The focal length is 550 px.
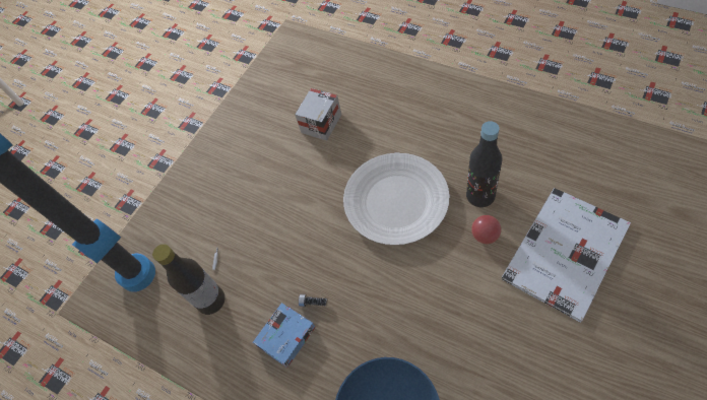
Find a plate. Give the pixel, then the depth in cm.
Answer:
[396, 198], 115.8 cm

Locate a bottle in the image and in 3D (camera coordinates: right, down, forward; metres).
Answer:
(485, 168), at (0.243, -0.059, 1.004)

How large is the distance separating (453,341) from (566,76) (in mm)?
1405

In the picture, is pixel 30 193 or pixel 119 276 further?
pixel 119 276

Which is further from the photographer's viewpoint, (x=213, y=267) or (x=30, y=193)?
(x=213, y=267)

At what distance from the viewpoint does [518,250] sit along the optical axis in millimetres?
1058

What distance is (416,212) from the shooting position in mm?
1135

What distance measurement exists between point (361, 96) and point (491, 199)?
1.366 ft

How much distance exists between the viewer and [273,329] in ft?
3.360

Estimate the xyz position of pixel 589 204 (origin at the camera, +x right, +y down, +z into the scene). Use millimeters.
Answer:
(473, 9, 1087)

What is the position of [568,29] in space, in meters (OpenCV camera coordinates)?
(0.855, -0.677, 2.148)

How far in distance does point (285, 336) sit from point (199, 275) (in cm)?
19.3

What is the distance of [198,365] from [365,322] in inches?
12.73

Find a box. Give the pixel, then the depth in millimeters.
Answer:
(284, 335), 1016 millimeters

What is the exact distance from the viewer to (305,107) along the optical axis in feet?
4.035

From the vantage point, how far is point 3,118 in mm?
2295

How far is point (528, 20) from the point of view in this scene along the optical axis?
2.199m

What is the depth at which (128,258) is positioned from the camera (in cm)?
107.0

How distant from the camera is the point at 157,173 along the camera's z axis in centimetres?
204.9
